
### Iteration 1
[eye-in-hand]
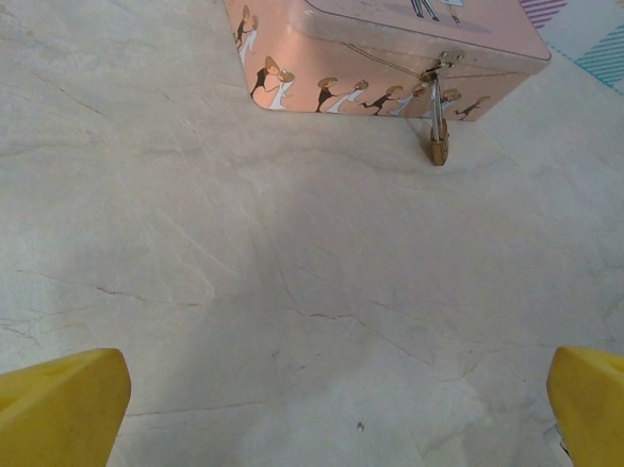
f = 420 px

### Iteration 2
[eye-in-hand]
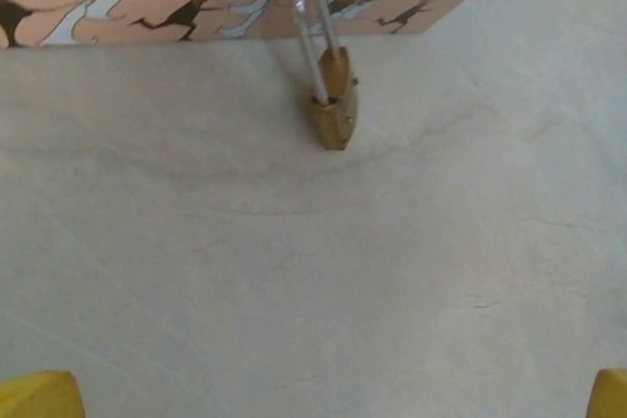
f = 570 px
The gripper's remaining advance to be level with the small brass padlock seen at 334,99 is 12.9 centimeters.
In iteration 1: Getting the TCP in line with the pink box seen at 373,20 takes 2.2 centimeters right and 6.7 centimeters up.
